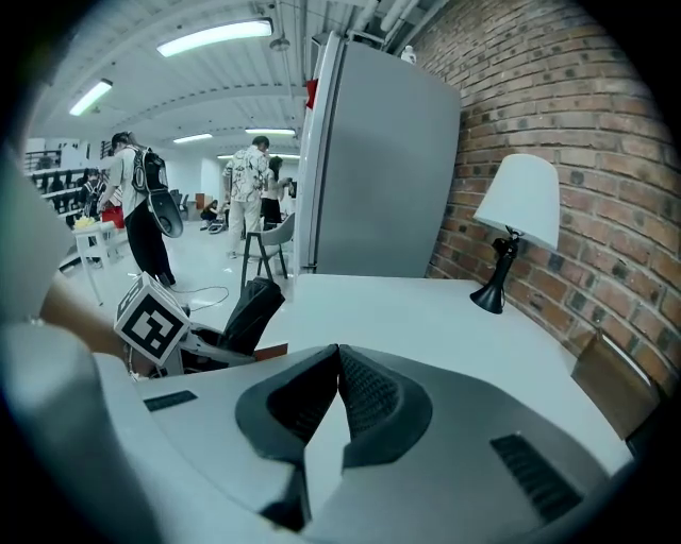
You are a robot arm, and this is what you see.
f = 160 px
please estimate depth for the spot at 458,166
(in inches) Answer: 20.6 in
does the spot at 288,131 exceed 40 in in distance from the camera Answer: Yes
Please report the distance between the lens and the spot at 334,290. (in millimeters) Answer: 322 mm
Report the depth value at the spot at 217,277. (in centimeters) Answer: 156.2 cm
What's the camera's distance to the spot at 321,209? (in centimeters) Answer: 48.1 cm
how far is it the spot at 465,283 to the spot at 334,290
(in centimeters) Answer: 43.6 cm
